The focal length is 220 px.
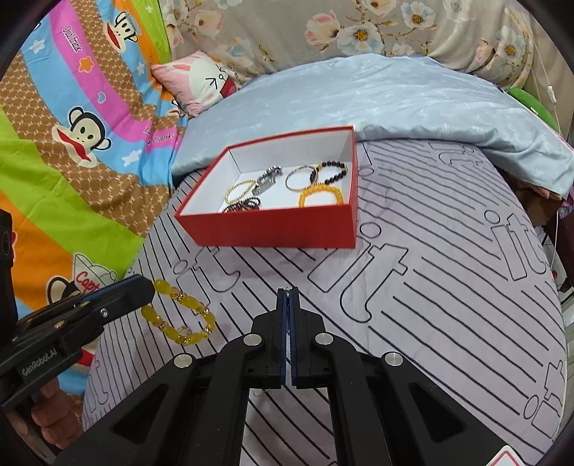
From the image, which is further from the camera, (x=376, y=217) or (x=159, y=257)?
(x=159, y=257)

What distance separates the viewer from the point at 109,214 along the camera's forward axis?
1.288ft

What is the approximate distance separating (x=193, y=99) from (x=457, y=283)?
3.438 ft

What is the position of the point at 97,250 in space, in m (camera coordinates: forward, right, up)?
(0.313, -0.371, -0.017)

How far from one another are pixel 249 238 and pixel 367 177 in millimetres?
191

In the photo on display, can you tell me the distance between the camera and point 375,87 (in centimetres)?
49.0

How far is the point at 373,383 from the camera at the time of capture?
2.46 inches

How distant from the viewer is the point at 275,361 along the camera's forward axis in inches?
2.80

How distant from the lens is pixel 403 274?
0.661 ft

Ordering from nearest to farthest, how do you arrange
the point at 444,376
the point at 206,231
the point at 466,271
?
the point at 444,376 < the point at 466,271 < the point at 206,231

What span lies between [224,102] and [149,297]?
951mm

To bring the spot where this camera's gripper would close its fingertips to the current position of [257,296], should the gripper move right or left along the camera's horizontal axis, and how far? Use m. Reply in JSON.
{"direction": "left", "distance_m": 0.034}

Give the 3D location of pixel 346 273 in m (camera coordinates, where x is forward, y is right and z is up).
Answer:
(0.223, 0.060, -0.033)

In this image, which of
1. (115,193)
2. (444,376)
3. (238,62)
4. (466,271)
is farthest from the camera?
(238,62)

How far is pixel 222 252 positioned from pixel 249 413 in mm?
206

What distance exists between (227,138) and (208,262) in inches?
12.78

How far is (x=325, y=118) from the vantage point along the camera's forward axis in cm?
40.3

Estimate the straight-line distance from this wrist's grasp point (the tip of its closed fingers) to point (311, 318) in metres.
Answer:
0.03

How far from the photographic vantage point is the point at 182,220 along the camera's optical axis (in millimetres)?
273

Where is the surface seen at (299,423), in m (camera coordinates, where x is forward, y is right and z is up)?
(0.144, 0.009, -0.157)

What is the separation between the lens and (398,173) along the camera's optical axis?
290mm

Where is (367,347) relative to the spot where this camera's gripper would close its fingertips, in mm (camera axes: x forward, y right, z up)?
(43, 69, -57)

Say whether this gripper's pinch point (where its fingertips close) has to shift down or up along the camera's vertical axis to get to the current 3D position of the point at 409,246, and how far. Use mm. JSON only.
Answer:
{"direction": "up", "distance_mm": 31}

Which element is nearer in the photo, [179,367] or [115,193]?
[179,367]

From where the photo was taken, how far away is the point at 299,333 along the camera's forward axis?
0.09m

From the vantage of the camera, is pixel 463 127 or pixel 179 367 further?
pixel 463 127

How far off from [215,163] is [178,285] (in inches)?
8.36
